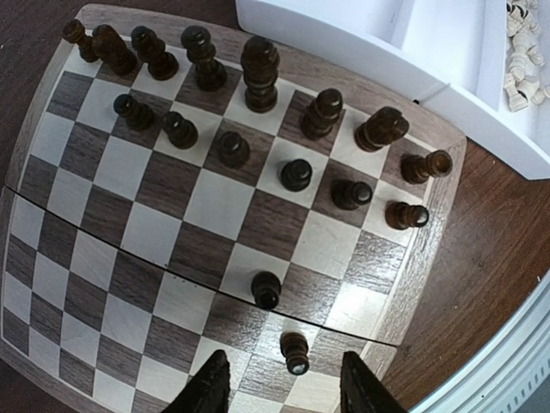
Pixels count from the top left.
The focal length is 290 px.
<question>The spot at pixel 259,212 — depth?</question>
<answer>150 millimeters</answer>
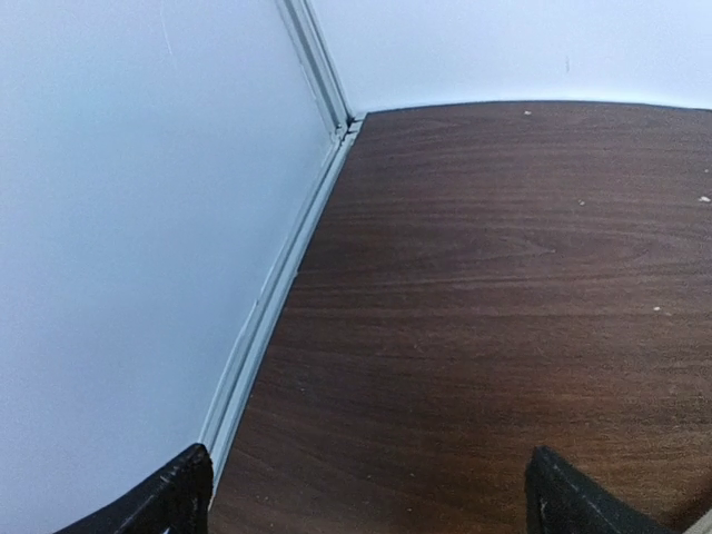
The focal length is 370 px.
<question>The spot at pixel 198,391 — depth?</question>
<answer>268 millimeters</answer>
